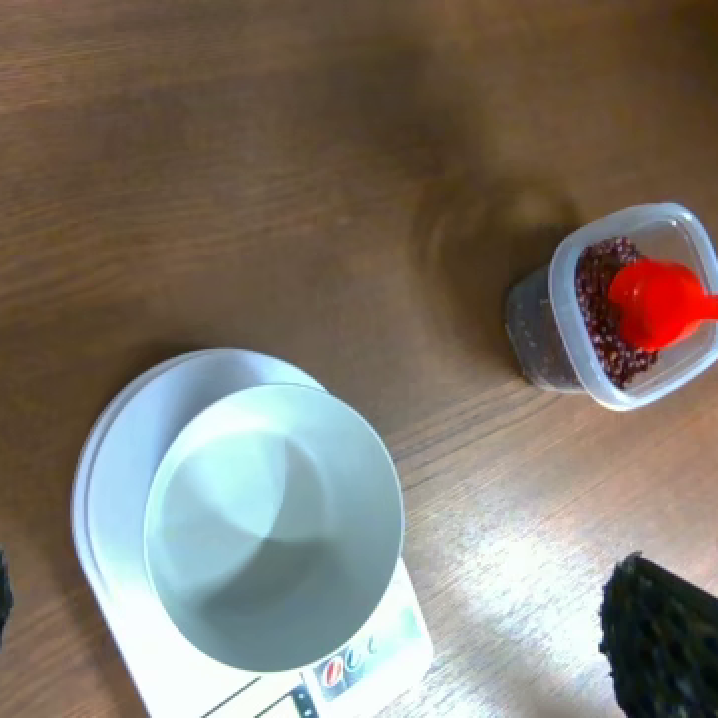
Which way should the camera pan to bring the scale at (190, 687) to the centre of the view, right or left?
left

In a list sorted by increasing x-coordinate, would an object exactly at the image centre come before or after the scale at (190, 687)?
after

